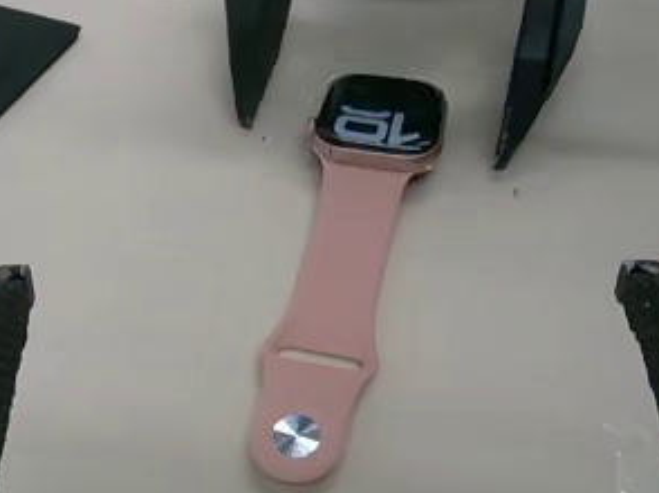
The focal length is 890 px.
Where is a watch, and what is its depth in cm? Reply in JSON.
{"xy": [379, 128], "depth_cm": 25.6}
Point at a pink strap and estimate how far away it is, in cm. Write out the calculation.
Location: (330, 319)
Endpoints: (286, 316), (374, 333)
Size in pixels = sqrt((374 - 286)^2 + (333 - 316)^2) = 90 px
Real size ≈ 2.3 cm
Depth = focal length * real size / size in pixels = 890 * 2.3 / 90 = 22.7 cm
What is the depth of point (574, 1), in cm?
25.1
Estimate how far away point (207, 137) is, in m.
0.279
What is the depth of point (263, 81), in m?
0.274
